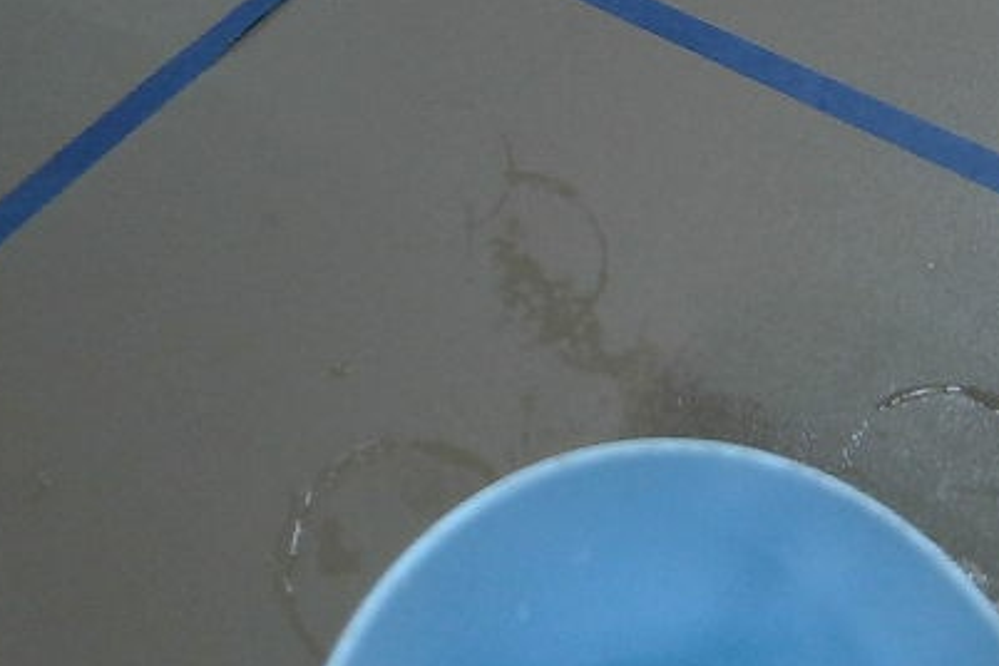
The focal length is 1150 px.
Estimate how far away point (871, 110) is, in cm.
26.2
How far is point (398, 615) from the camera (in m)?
0.13
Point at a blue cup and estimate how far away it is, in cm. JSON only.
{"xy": [662, 615], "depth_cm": 16.0}
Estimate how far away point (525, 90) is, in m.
0.27
